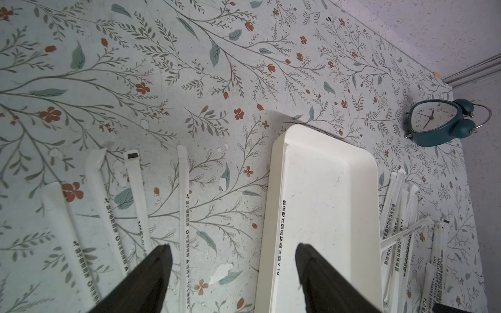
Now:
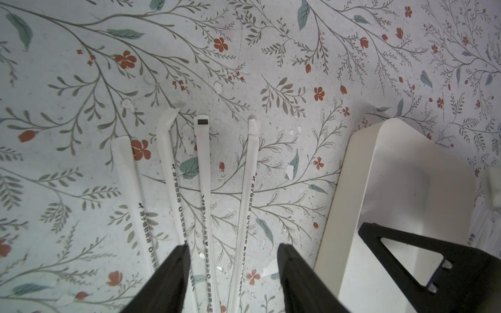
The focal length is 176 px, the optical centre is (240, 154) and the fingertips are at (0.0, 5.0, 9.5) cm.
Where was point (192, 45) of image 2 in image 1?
[115, 92]
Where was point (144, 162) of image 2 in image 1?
[77, 202]
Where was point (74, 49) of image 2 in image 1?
out of view
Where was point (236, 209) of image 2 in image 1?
[175, 227]
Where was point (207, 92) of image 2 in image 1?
[134, 129]
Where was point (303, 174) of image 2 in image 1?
[235, 183]
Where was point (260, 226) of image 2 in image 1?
[201, 238]
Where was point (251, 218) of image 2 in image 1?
[190, 233]
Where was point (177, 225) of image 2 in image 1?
[115, 254]
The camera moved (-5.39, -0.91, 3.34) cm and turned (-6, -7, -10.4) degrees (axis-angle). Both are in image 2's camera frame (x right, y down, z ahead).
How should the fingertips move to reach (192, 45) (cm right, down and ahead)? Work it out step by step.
In image 1: (115, 92)
Lens distortion: small
With the camera's turn undone = (115, 92) rotated by (6, 7, 10.4) degrees = (154, 56)
Shift in x = 154 - 192 = -38 px
Pixels from centre = 154 - 240 = -86 px
Depth = (focal length * move right - pixels from centre * move ahead) / shift = (176 * (-5.39) - (-86) * 3.34) / (-38) = (-948.64 - (-287.24)) / (-38) = -661.4 / (-38) = 17.4 cm
Right of the camera ≈ -4.8 cm
Down from the camera ≈ -10.2 cm
Offset = (right, down, depth) - fingertips = (-4.8, -10.2, 17.4) - (0.0, 5.0, 9.5) = (-4.8, -15.2, 7.9) cm
Between the fingers? no
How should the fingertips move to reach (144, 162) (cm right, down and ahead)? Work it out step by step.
In image 1: (77, 202)
Lens distortion: small
With the camera's turn undone = (77, 202) rotated by (6, 7, 10.4) degrees = (111, 154)
Shift in x = 111 - 144 = -33 px
Pixels from centre = 111 - 240 = -129 px
Depth = (focal length * move right - pixels from centre * move ahead) / shift = (176 * (-5.39) - (-129) * 3.34) / (-33) = (-948.64 - (-430.86)) / (-33) = -517.78 / (-33) = 15.7 cm
Right of the camera = (x - centre x) * depth / focal length = (144 - 240) * 15.7 / 176 = -8.6 cm
Down from the camera = (y - centre y) * depth / focal length = (162 - 154) * 15.7 / 176 = 0.7 cm
Offset = (right, down, depth) - fingertips = (-8.6, 0.7, 15.7) - (0.0, 5.0, 9.5) = (-8.6, -4.3, 6.2) cm
Between the fingers? no
